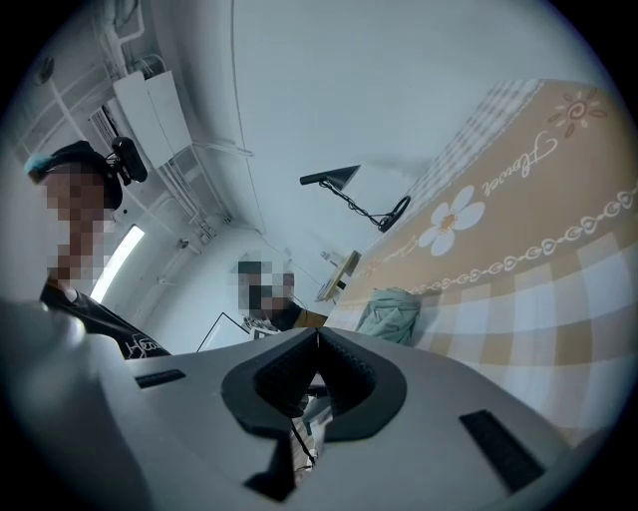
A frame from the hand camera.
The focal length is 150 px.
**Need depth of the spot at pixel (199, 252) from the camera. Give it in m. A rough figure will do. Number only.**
2.5

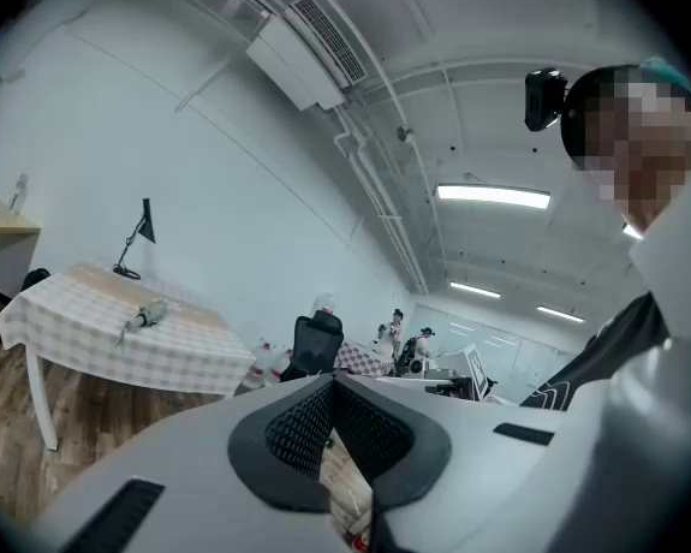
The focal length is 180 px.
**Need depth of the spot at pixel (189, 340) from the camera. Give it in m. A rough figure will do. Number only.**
0.6

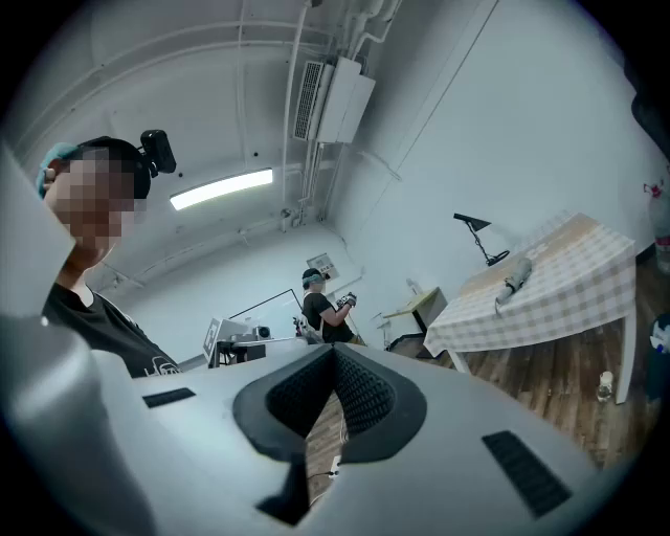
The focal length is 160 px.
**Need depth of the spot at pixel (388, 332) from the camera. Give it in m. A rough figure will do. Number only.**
2.8

